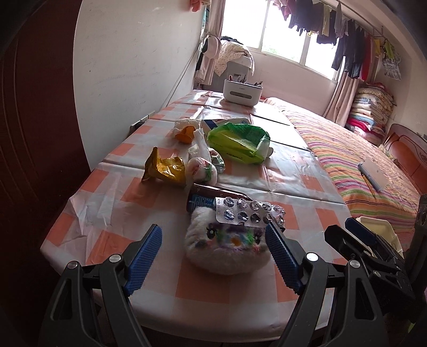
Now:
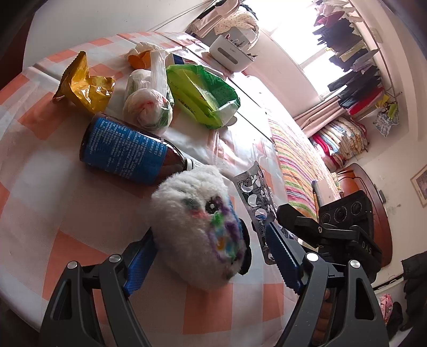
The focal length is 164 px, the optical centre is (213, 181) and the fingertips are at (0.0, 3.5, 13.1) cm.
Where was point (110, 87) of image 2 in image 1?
[181, 164]
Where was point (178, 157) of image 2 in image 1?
[243, 196]
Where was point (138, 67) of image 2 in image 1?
[186, 141]
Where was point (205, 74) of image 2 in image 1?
[235, 127]
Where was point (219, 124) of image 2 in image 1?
[262, 159]
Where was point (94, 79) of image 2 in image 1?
[167, 161]
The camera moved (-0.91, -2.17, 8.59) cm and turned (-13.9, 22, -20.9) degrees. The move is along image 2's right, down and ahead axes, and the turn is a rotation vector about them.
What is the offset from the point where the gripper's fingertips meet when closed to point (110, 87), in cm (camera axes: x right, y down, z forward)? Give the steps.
Match in image 1: (181, 164)
Lens distortion: too large to triangulate
Depth ≈ 12.8 cm
Right of the camera ≈ -11.0 cm
Down from the camera ≈ -10.0 cm
Offset = (right, down, depth) − fingertips = (-11.0, -10.0, 12.8) − (0.0, 3.5, 13.1) = (-11.0, -13.5, -0.3) cm
Between the fingers? no
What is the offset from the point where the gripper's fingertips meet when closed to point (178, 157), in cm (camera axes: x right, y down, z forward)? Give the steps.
Match in image 1: (243, 196)
Lens distortion: small
Without the rotation = (243, 196) rotated by (13.9, -22, 20.9) degrees = (180, 155)
Shift in x = 180 − 178 = 2 px, too small to triangulate
Depth ≈ 13.6 cm
Right of the camera = (x − centre x) × depth / focal length = (178 − 213) × 13.6 / 164 = -2.9 cm
Down from the camera = (y − centre y) × depth / focal length = (157 − 181) × 13.6 / 164 = -2.0 cm
Offset = (right, down, depth) − fingertips = (-2.9, -2.0, 13.6) − (0.0, 3.5, 13.1) = (-2.9, -5.5, 0.5) cm
Between the fingers? no
